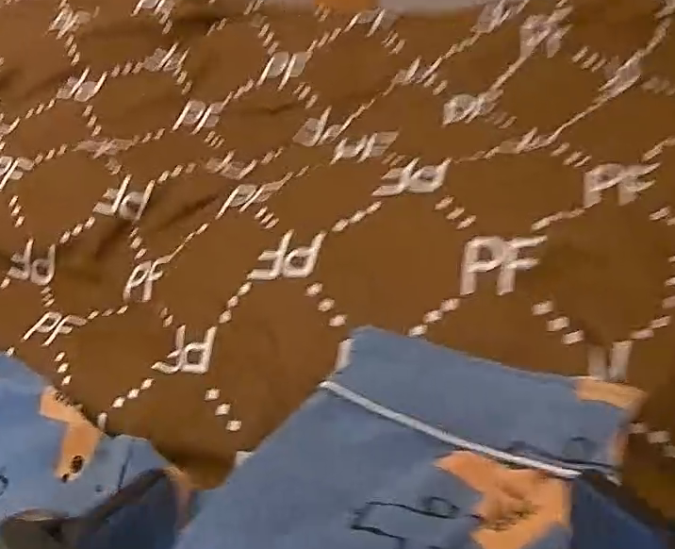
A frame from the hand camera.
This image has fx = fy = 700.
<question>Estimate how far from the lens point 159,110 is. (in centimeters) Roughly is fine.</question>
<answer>In camera coordinates, point 159,110 has a depth of 50 cm.</answer>
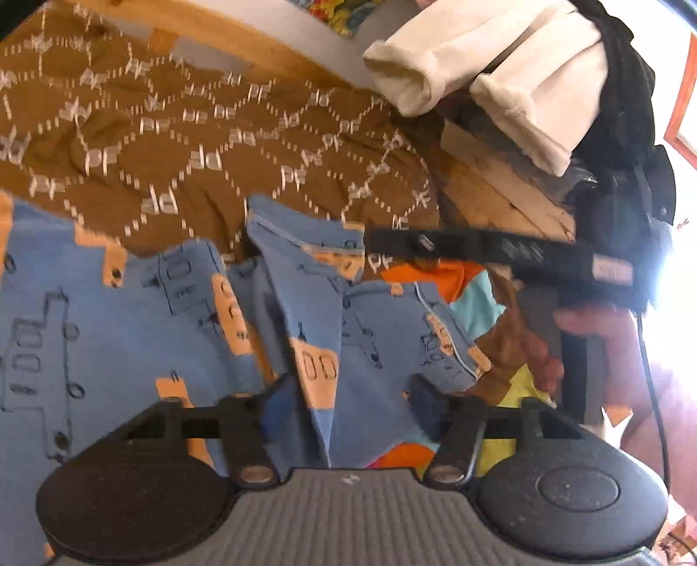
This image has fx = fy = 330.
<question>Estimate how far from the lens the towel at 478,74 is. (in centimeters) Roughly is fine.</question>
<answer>In camera coordinates, the towel at 478,74 has a depth of 34 cm.</answer>
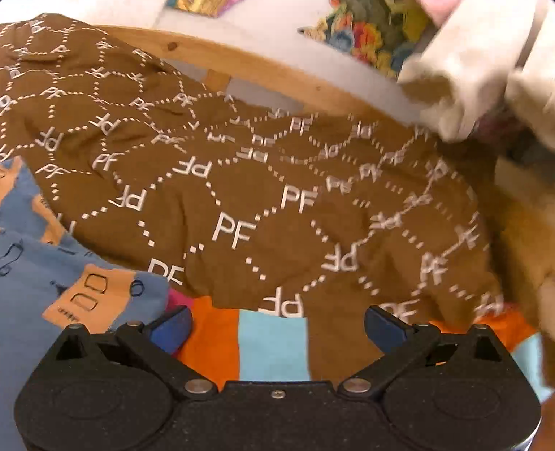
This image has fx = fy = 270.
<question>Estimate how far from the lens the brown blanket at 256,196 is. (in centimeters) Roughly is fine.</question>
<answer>In camera coordinates, the brown blanket at 256,196 has a depth of 24 cm.</answer>
